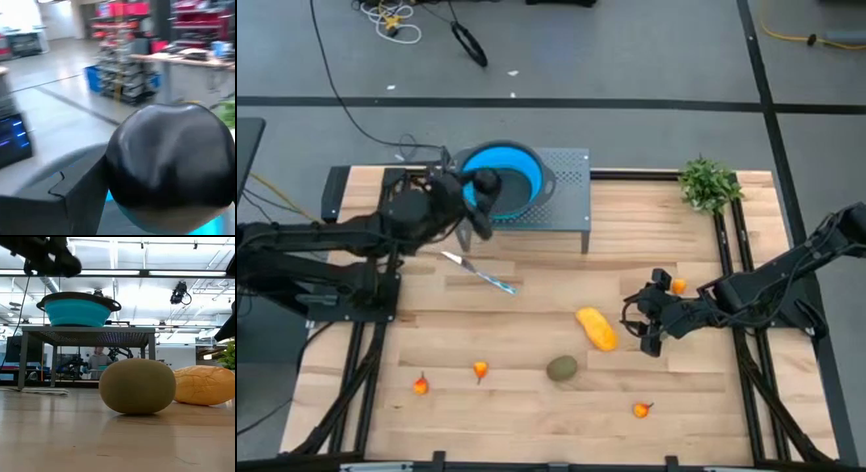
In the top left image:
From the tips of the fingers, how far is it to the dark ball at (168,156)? Distance is 31 millimetres.
